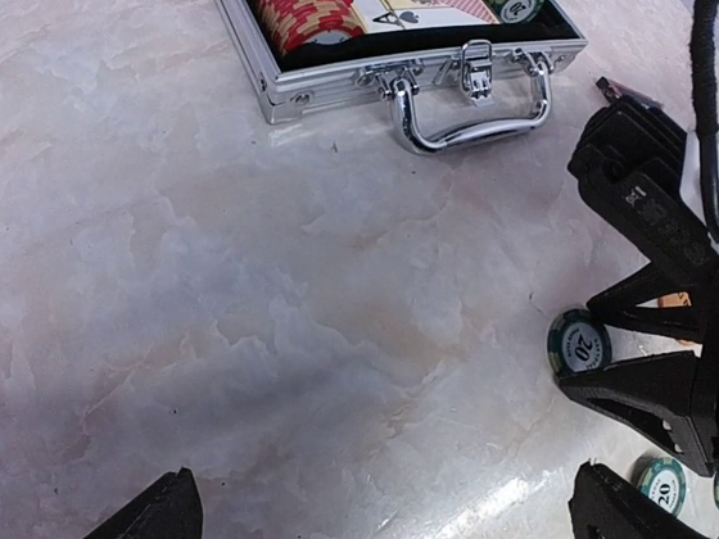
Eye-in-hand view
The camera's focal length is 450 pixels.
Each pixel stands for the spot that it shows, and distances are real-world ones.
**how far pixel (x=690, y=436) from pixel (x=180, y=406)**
About 7.0in

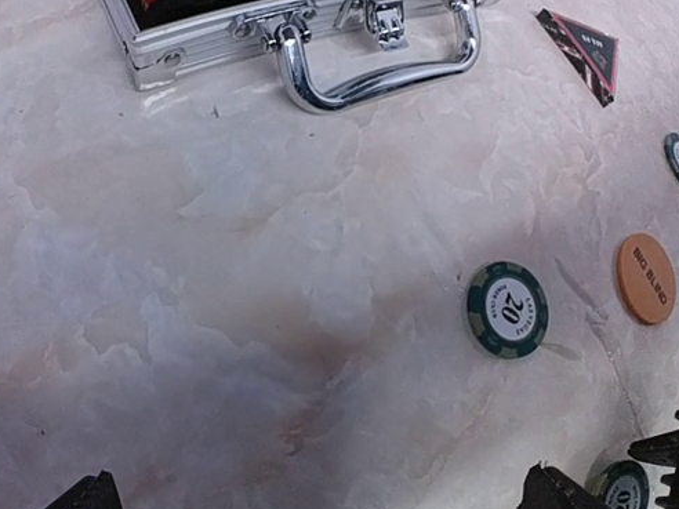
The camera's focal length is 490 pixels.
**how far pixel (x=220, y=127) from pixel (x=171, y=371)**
About 3.6in

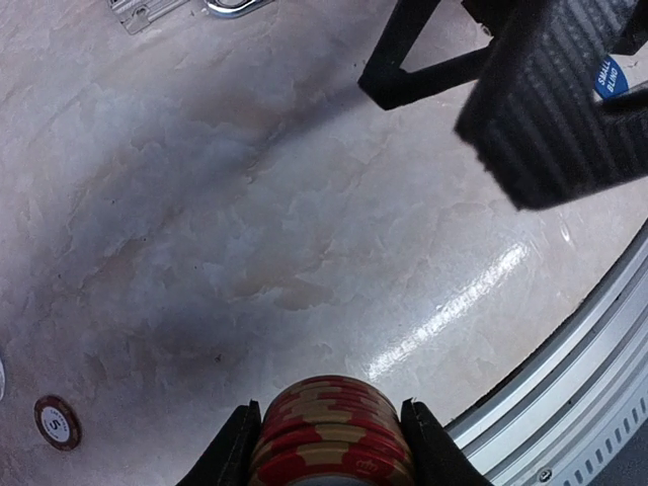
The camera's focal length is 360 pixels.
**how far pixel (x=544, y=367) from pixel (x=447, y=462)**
About 6.6in

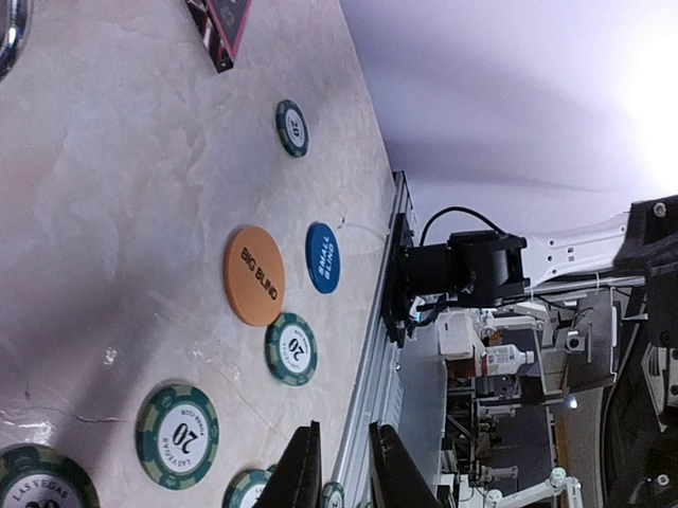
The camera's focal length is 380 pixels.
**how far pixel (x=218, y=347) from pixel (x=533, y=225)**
About 25.2in

